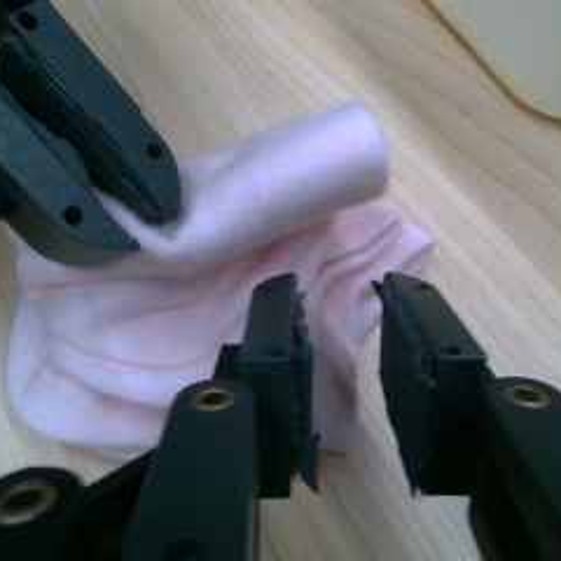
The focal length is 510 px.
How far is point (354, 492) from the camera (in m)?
0.113
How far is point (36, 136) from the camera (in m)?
0.080
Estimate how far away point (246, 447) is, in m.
0.054
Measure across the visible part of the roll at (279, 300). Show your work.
Real size: about 11.1 cm
Endpoints: (12, 404), (430, 242)
Apparent size = sqrt((430 - 12)^2 + (404 - 242)^2) = 448 px
